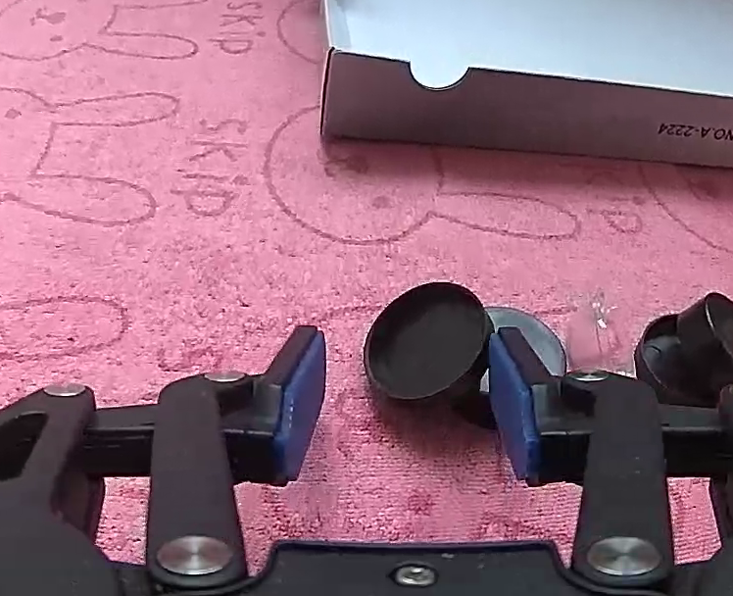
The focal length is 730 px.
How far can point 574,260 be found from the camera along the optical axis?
0.752 ft

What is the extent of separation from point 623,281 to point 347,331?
9.2 cm

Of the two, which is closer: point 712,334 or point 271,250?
point 712,334

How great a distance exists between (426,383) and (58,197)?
0.442 feet

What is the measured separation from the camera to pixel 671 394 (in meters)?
0.187

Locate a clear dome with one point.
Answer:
(591, 324)

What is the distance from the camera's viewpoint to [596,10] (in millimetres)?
380

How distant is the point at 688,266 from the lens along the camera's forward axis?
0.233m

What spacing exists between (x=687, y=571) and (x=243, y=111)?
240mm

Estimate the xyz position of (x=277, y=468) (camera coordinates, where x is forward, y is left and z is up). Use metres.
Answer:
(0.104, 0.013, -0.025)

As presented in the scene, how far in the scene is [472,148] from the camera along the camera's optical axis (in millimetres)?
265

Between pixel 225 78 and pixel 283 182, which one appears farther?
pixel 225 78

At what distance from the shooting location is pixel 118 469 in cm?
9.6

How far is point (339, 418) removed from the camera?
0.181 meters

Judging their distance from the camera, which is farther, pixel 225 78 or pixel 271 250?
pixel 225 78

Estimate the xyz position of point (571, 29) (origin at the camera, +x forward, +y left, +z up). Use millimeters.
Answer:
(355, -108, 139)

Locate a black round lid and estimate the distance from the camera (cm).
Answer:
(426, 354), 17.6 cm

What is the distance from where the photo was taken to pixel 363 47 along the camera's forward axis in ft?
1.000

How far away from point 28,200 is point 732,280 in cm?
23.7
